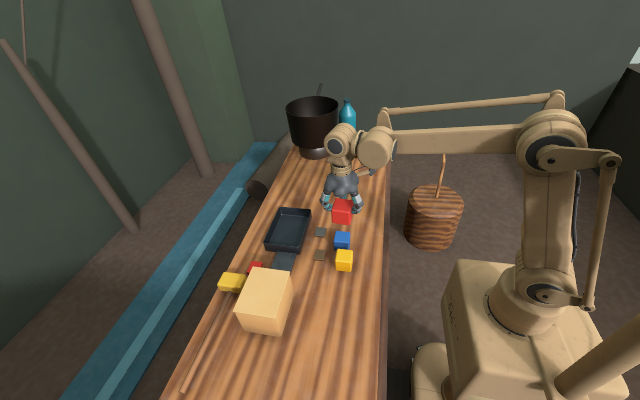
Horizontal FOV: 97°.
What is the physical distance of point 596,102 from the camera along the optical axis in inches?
108.30

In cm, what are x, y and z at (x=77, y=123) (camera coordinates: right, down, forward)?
(-191.4, -60.4, 224.4)

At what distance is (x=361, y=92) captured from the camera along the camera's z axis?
10.252 feet

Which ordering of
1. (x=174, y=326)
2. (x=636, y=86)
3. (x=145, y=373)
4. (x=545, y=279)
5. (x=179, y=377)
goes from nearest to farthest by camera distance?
(x=545, y=279)
(x=179, y=377)
(x=145, y=373)
(x=174, y=326)
(x=636, y=86)

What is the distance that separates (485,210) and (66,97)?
3554mm

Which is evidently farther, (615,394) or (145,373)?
(145,373)

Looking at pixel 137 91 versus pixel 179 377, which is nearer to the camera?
pixel 179 377

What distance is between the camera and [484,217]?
251.5 cm

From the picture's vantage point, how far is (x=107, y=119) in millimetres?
2487

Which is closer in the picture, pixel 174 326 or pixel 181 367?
pixel 181 367

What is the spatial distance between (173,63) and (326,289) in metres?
2.570

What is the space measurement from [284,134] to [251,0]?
4.692 ft

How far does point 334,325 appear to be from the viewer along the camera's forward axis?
0.898m

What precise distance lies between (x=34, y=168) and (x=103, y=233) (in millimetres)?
757

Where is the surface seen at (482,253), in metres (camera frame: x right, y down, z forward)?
(1.270, 0.418, 2.222)

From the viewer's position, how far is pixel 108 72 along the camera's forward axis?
8.081ft

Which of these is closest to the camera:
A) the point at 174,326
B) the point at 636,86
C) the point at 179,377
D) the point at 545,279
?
the point at 545,279

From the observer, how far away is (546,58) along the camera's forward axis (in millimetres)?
2603

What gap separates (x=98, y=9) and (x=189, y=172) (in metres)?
1.645

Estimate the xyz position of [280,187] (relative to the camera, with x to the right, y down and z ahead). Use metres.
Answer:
(-0.204, -0.064, 1.467)

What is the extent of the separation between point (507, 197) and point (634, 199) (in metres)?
0.945

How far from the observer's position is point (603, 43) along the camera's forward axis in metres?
2.455

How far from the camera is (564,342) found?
74.9 cm
